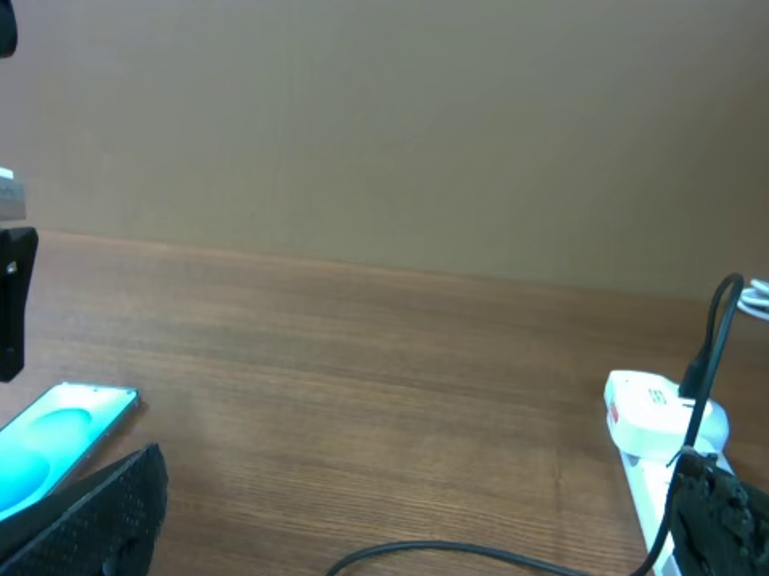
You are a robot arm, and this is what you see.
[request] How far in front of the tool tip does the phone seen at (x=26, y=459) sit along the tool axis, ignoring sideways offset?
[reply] 6.8 in.
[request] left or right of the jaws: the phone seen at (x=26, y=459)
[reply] Left.
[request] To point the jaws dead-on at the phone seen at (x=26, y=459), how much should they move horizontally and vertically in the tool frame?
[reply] Left: 9.6 in and down: 6.3 in.
